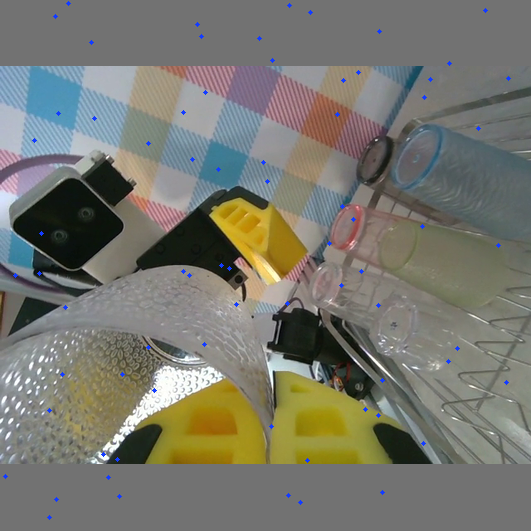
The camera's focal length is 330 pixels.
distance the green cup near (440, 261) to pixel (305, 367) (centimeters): 43.4
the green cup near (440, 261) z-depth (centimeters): 32.1
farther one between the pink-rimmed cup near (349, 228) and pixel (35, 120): pixel (35, 120)
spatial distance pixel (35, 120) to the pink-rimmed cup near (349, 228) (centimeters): 64.6
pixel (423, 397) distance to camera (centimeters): 41.9
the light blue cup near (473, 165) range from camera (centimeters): 29.4
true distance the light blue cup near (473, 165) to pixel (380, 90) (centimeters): 50.3
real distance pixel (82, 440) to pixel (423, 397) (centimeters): 42.9
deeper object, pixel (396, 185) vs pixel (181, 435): pixel (396, 185)
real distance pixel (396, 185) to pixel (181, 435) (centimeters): 32.5
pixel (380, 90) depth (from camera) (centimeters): 70.0
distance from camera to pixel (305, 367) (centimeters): 68.6
